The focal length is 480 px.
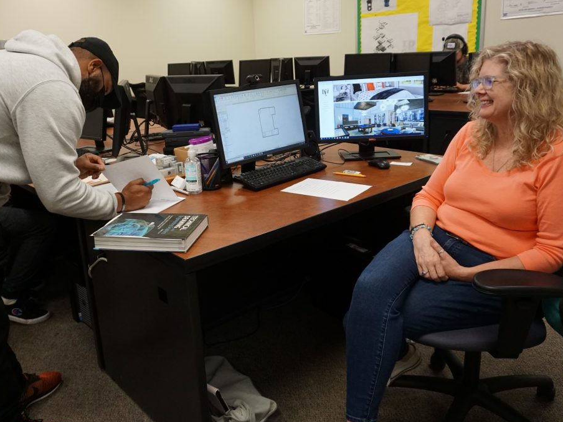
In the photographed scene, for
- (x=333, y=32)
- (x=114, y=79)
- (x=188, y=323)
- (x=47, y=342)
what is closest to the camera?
(x=188, y=323)

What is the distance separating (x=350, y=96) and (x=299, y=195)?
0.73m

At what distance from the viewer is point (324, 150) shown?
263 cm

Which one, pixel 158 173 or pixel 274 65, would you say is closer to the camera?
pixel 158 173

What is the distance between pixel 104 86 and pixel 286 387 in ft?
4.23

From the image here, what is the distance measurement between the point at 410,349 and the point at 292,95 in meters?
1.17

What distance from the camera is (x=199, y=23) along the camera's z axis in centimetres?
647

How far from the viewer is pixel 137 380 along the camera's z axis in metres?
1.75

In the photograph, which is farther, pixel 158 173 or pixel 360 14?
pixel 360 14

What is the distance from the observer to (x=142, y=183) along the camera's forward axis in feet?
5.53

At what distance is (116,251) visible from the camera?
1621mm

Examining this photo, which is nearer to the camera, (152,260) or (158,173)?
(152,260)

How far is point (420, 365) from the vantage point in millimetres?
1954

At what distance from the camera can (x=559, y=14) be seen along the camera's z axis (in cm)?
459

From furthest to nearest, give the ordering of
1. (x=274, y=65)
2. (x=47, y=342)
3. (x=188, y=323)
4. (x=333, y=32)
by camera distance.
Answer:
1. (x=333, y=32)
2. (x=274, y=65)
3. (x=47, y=342)
4. (x=188, y=323)

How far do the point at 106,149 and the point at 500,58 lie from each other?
2272 millimetres

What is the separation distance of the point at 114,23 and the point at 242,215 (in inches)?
195

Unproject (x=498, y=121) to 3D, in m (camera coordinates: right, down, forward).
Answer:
(0.66, -0.27, 1.47)

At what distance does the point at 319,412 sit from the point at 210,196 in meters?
0.87

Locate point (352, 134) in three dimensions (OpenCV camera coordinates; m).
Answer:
(0.34, -0.36, 2.30)

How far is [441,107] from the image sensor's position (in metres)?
3.74

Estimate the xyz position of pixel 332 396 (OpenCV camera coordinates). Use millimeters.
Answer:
(189, 686, 1793)

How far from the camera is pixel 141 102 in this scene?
3.96m
